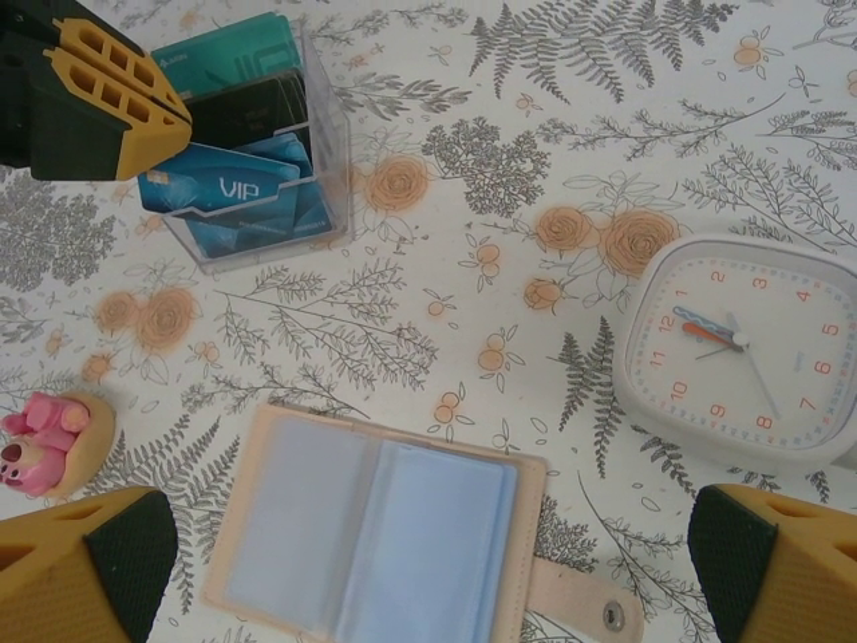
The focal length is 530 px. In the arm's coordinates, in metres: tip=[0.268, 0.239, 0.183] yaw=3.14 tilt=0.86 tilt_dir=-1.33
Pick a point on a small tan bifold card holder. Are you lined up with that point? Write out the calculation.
Small tan bifold card holder: at (367, 532)
Where the gripper would land if lowered vertically: (531, 517)
Gap right in the picture ~ -0.080 m
Gap up in the picture ~ -0.006 m
Picture right, in the arm's axes = (cos(yaw), sin(yaw)) = (cos(3.14), sin(3.14)) = (-1.000, 0.002)
Picture up, in the arm's axes = (-sin(yaw), cos(yaw)) = (-0.002, -1.000)
Move = gap right * picture right + gap up * picture up = -0.080 * (-1.000, 0.002) + (-0.006) * (-0.002, -1.000) = (0.080, 0.006) m
Target = tip + move = (0.268, 0.239) + (0.080, 0.006) = (0.348, 0.245) m
Length of the move = sqrt(0.080**2 + 0.006**2) = 0.080 m
Lined up (within 0.02 m)? 0.080 >= 0.02, so no
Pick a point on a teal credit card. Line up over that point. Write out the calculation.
Teal credit card: at (248, 50)
Where the gripper would land if lowered vertically: (531, 517)
Gap right in the picture ~ -0.138 m
Gap up in the picture ~ 0.258 m
Picture right, in the arm's axes = (cos(yaw), sin(yaw)) = (cos(3.14), sin(3.14)) = (-1.000, 0.002)
Picture up, in the arm's axes = (-sin(yaw), cos(yaw)) = (-0.002, -1.000)
Move = gap right * picture right + gap up * picture up = -0.138 * (-1.000, 0.002) + 0.258 * (-0.002, -1.000) = (0.137, -0.258) m
Target = tip + move = (0.268, 0.239) + (0.137, -0.258) = (0.405, -0.019) m
Length of the move = sqrt(0.137**2 + (-0.258)**2) = 0.292 m
Lined up before moving (within 0.02 m)? 0.292 >= 0.02, so no
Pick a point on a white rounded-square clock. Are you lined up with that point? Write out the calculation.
White rounded-square clock: at (737, 354)
Where the gripper would land if lowered vertically: (531, 517)
Gap right in the picture ~ 0.091 m
Gap up in the picture ~ 0.061 m
Picture right, in the arm's axes = (cos(yaw), sin(yaw)) = (cos(3.14), sin(3.14)) = (-1.000, 0.002)
Picture up, in the arm's axes = (-sin(yaw), cos(yaw)) = (-0.002, -1.000)
Move = gap right * picture right + gap up * picture up = 0.091 * (-1.000, 0.002) + 0.061 * (-0.002, -1.000) = (-0.091, -0.061) m
Target = tip + move = (0.268, 0.239) + (-0.091, -0.061) = (0.177, 0.178) m
Length of the move = sqrt((-0.091)**2 + (-0.061)**2) = 0.110 m
Lined up (within 0.02 m)? 0.110 >= 0.02, so no
